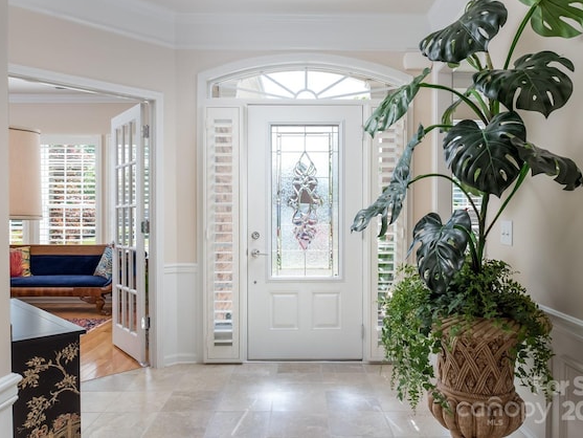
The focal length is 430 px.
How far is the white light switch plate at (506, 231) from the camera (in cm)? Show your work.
Endpoints: (507, 220), (506, 245)
Physical size ≈ 12.5 cm
Size in pixels = √((507 - 506)² + (245 - 220)²) = 25 px
Depth = focal length · physical size / size in pixels = 430 · 12.5 / 25 = 215.0 cm
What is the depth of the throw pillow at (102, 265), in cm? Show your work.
Endpoints: (111, 246), (100, 276)
Physical size ≈ 38.3 cm
Size in pixels = √((111 - 100)² + (276 - 246)²) = 32 px
Depth = focal length · physical size / size in pixels = 430 · 38.3 / 32 = 514.7 cm
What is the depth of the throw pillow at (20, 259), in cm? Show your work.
Endpoints: (20, 246), (20, 276)
Physical size ≈ 35.6 cm
Size in pixels = 276 - 246 = 30 px
Depth = focal length · physical size / size in pixels = 430 · 35.6 / 30 = 510.3 cm
